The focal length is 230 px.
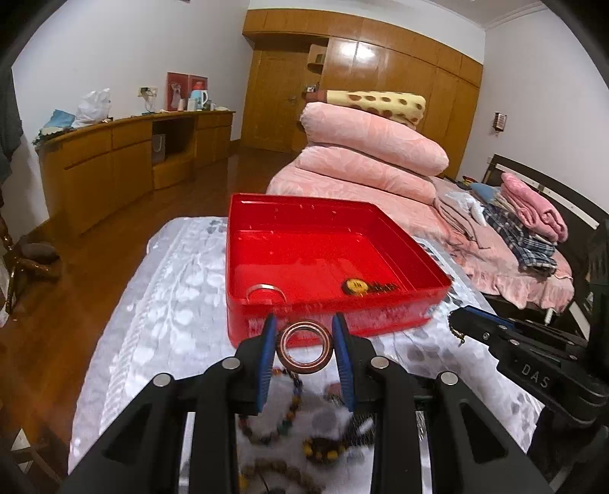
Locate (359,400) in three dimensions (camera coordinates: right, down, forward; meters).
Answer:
(0.017, 0.043, 0.061)

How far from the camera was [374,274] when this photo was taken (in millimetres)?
340

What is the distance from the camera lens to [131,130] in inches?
40.24

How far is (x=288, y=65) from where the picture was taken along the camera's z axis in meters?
2.716

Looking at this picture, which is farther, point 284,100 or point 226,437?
point 284,100

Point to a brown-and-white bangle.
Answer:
[303,347]

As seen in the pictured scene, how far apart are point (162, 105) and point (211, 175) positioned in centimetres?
94.8

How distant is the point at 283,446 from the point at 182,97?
2801 mm

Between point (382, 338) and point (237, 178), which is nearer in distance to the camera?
point (382, 338)

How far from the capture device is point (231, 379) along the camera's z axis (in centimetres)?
6.7

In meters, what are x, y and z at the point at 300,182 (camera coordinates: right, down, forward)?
(-0.016, -0.272, 0.805)

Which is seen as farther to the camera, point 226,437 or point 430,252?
point 430,252

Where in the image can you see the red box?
(331, 319)

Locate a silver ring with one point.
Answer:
[265,292]

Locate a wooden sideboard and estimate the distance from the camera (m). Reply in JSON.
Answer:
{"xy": [114, 159], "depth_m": 0.984}

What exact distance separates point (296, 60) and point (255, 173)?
2247mm

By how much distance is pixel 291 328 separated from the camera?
117mm

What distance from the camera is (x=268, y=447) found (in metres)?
0.130

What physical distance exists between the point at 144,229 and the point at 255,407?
56.29 inches

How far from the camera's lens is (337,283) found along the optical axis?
0.308 meters

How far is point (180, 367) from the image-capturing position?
0.553 feet
